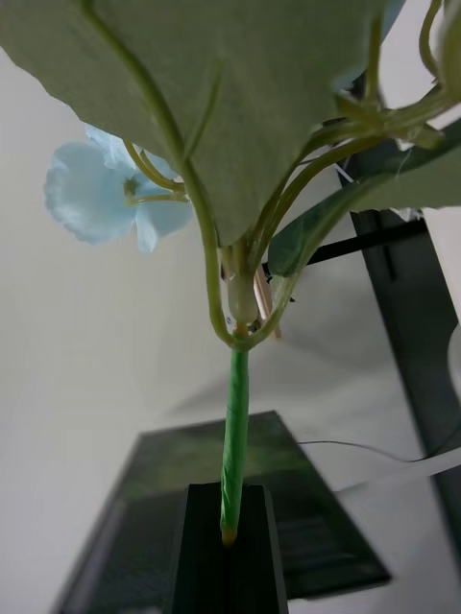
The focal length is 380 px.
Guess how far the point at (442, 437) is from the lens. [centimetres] 171.1 cm
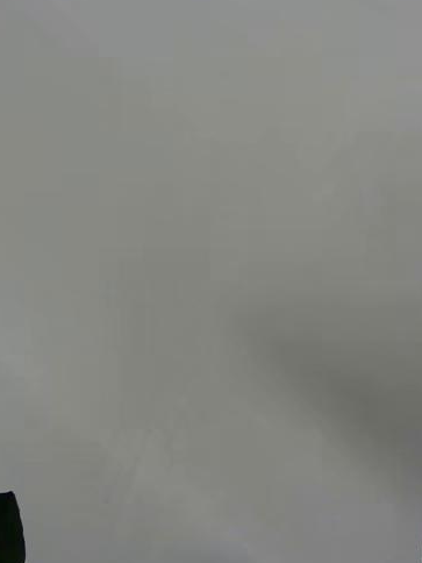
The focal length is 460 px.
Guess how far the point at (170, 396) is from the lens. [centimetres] 27.7 cm
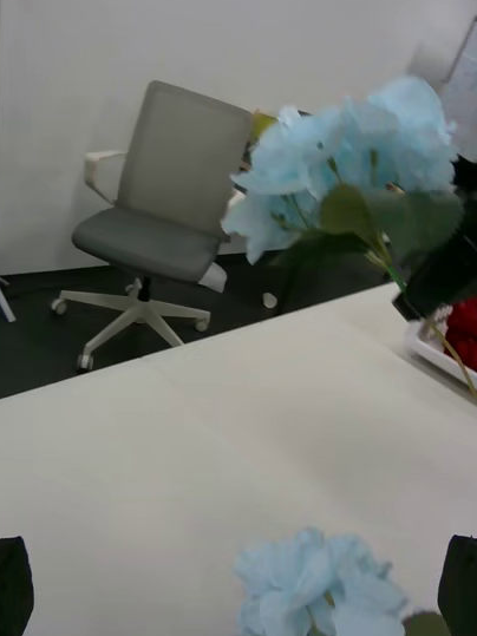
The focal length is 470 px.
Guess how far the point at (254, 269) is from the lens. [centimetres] 294.9 cm
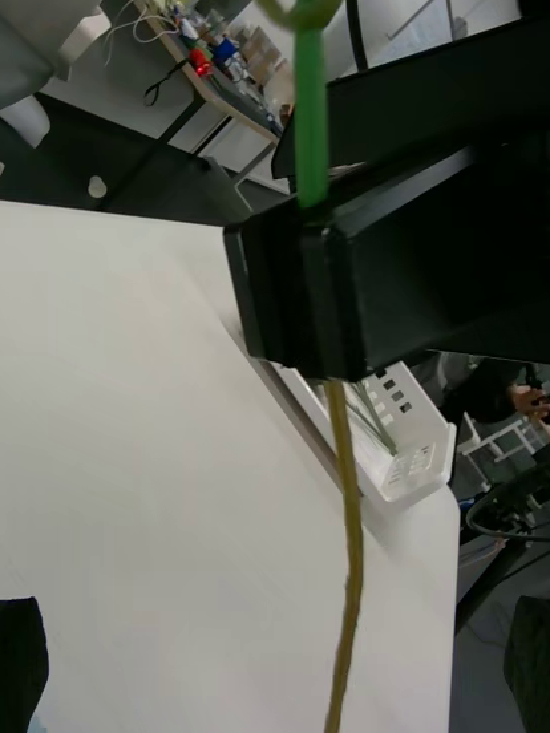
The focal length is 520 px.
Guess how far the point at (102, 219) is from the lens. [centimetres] 64.5 cm
